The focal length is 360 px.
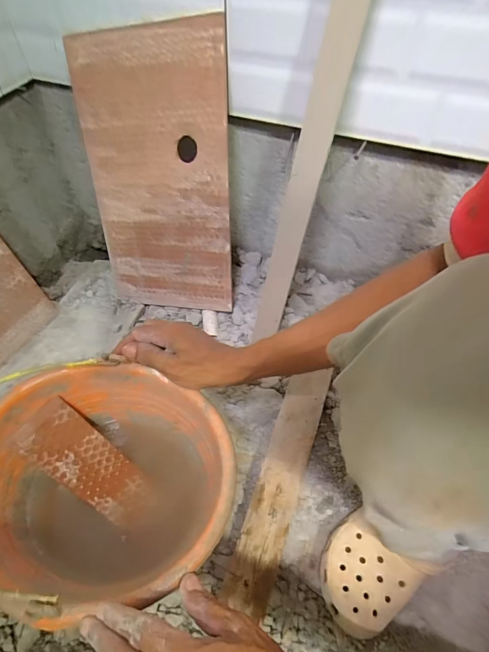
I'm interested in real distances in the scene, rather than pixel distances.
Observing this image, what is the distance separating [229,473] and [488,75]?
530 millimetres

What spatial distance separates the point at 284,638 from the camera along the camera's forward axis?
391 millimetres

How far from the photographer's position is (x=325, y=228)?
0.71 meters

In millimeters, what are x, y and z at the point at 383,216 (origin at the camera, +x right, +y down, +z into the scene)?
(225, -162, 657)

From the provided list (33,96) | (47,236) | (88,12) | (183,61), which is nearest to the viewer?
(183,61)

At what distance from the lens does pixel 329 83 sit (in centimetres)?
57.6

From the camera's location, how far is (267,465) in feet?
1.59

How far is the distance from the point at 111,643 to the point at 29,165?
0.88 m

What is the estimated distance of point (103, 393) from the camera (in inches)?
17.27

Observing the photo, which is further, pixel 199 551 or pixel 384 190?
pixel 384 190

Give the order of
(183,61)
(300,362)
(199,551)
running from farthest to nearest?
(183,61) → (300,362) → (199,551)

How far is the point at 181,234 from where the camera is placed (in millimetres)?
675

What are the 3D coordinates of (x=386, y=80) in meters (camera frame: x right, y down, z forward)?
(0.167, -0.279, 0.516)

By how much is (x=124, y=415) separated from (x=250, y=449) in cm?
20.7

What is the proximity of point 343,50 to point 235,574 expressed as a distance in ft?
2.23

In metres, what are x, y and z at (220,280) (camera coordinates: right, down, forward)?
(-0.048, -0.068, 0.694)

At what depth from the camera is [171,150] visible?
631mm

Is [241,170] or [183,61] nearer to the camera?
[183,61]

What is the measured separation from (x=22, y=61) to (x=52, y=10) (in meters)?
0.12

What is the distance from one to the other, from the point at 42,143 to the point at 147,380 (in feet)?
2.18

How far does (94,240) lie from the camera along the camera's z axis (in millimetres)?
1017

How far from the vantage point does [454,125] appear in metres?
0.52

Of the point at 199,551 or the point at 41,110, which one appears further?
the point at 41,110
